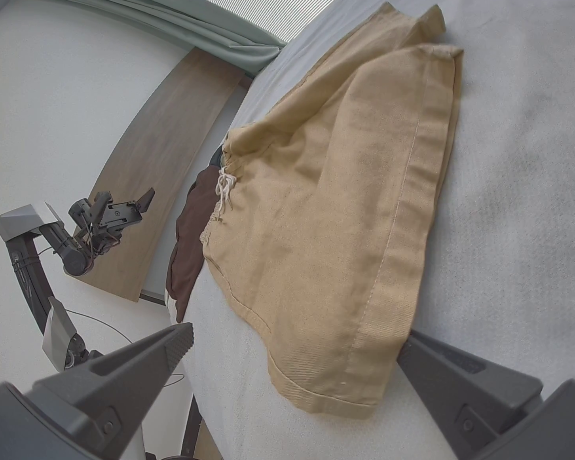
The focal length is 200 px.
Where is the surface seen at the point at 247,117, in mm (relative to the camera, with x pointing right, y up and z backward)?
(-143, 396, -659)

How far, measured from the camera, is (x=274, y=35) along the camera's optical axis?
2.950ft

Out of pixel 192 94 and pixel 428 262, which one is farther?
pixel 192 94

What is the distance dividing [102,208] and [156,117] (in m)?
0.889

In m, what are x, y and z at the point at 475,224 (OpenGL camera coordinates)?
(0.091, 0.002, -0.077)

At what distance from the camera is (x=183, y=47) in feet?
3.070

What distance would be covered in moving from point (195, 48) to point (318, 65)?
1.255 m

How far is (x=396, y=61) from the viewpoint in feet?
0.366

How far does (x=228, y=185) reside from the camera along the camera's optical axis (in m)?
0.400

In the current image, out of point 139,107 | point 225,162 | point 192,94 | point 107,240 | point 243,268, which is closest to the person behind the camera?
point 243,268

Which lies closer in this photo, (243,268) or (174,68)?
(243,268)

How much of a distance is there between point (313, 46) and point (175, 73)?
964 millimetres

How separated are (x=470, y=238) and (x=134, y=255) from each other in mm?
1054

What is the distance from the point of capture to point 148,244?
2.702ft

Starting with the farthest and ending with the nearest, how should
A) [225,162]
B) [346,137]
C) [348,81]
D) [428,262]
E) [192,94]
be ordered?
[192,94] → [225,162] → [348,81] → [346,137] → [428,262]

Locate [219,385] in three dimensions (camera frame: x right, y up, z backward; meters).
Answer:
(-0.082, -0.188, -0.206)

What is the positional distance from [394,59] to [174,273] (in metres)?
0.620

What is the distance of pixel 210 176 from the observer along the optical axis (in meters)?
0.552

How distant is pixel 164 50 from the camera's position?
88.4 centimetres

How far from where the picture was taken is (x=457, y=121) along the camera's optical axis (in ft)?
0.312

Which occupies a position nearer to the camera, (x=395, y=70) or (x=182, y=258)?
(x=395, y=70)

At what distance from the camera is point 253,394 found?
6.14 inches

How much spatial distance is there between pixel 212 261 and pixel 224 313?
0.119m
